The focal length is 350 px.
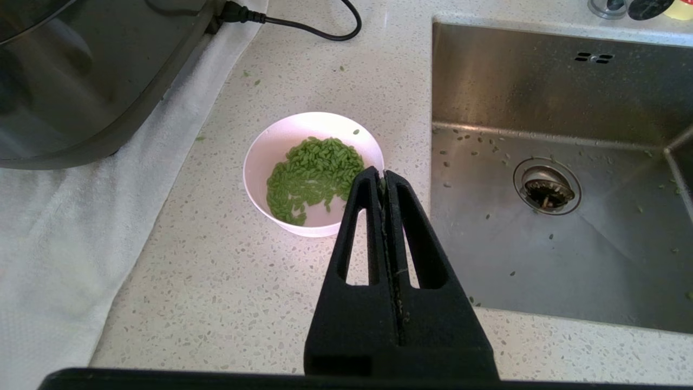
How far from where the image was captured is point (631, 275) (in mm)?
532

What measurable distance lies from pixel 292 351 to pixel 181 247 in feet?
0.445

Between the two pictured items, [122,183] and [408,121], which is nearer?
[122,183]

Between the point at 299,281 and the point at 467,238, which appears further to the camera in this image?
the point at 467,238

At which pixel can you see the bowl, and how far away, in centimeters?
(257,162), 31.6 centimeters

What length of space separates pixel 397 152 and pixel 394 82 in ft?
0.341

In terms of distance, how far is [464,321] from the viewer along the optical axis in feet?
0.231

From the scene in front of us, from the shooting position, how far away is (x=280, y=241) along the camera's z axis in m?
0.317

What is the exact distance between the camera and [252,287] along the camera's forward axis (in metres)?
0.296

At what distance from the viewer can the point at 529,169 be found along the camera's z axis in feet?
2.038

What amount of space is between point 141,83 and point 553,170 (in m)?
0.638

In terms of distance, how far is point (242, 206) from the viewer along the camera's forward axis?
1.091 feet

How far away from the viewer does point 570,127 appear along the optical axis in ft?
2.027

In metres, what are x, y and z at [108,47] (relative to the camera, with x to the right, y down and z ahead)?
(-0.179, -0.111, 0.257)

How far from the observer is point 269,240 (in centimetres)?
31.7

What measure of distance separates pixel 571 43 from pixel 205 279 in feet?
1.841

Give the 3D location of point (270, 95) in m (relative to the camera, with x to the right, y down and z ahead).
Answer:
(-0.090, -0.117, 0.402)

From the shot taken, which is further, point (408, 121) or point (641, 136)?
point (641, 136)
